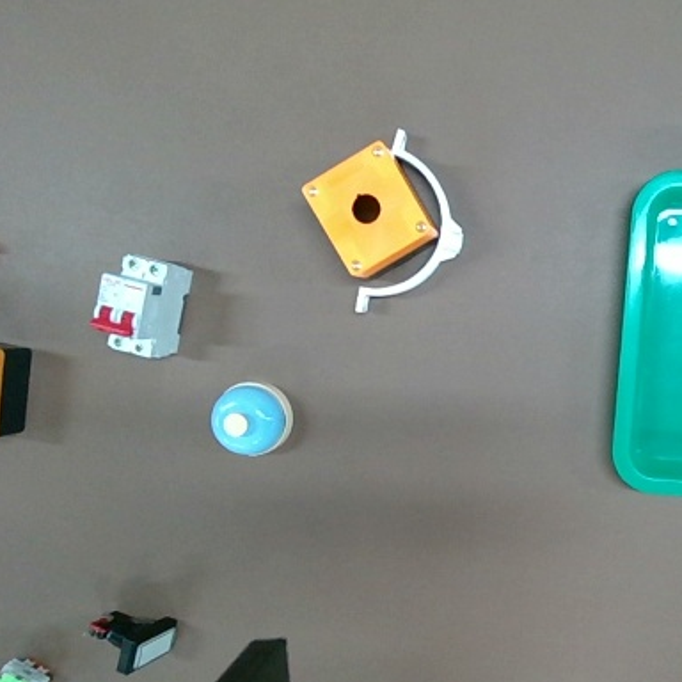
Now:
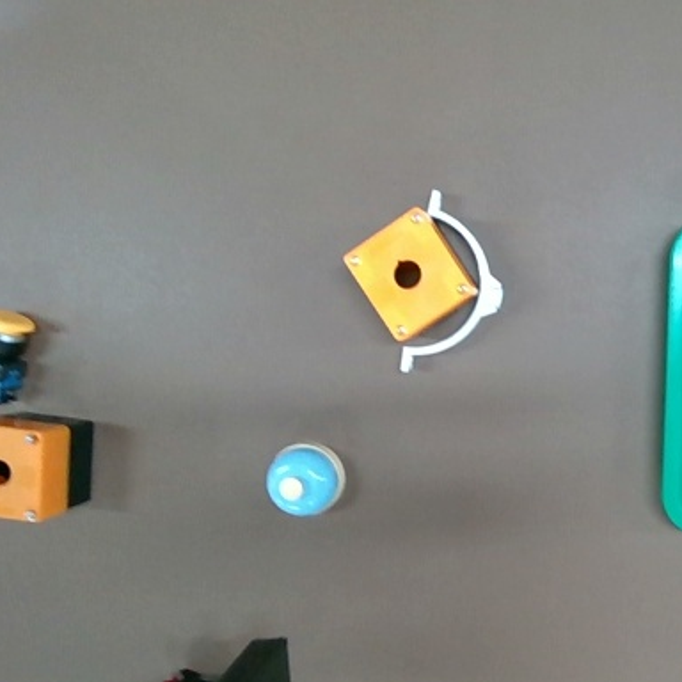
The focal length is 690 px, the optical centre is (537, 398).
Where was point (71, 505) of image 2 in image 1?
[3, 433]
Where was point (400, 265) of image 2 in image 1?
[359, 198]
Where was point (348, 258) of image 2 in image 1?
[307, 189]
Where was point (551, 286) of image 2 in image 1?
[512, 235]
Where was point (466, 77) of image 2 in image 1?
[437, 17]
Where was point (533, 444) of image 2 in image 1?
[486, 394]
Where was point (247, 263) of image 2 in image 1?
[203, 193]
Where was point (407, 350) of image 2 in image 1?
[363, 290]
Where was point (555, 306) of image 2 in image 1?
[515, 255]
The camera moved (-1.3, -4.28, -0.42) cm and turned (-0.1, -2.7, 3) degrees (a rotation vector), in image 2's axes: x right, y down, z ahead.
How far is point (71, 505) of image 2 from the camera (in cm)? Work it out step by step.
Same point in image 1: (3, 433)
Lens distortion: too large to triangulate
Estimated depth ≈ 60.5 cm
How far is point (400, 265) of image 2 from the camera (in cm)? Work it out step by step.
Same point in image 1: (359, 198)
Lens distortion: small
With the camera's turn undone = (359, 198) rotated by (0.1, 2.7, -3) degrees = (383, 208)
Shift in y = 208 - 265 = -57 px
Pixels from centre = 208 - 398 = -190 px
Depth = (focal length * move down - pixels from centre * move ahead) / shift = (690 * (-4.28) - (-190) * (-0.42)) / (-57) = (-2953.2 - 79.8) / (-57) = -3033 / (-57) = 53.2 cm
